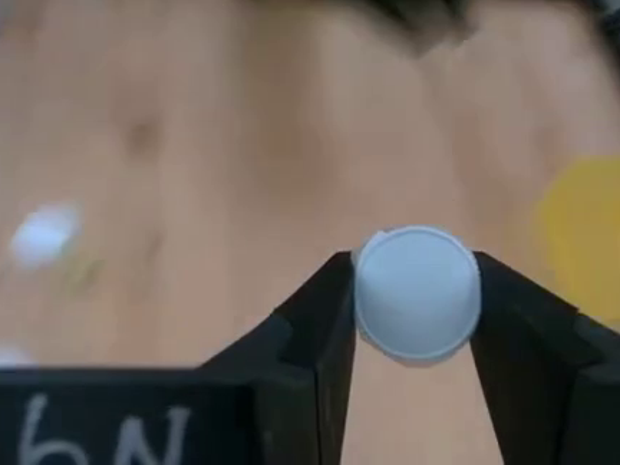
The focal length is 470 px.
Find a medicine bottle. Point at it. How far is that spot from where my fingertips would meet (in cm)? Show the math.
Where the fingertips would meet: at (403, 288), depth ≈ 10.9 cm
Medicine bottle: at (416, 294), depth ≈ 9.5 cm
Ahead = object depth − fingertip depth = 9.5 − 10.9 = -1.4 cm
Right of the fingertips ≈ 0.1 cm
Down from the fingertips ≈ -0.1 cm
Total distance = √(ahead² + right² + down²) = √((-1.4)² + 0.1² + (-0.1)²) = 1.4 cm
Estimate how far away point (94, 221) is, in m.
0.318
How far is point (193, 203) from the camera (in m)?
0.342
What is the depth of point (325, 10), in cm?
46.7
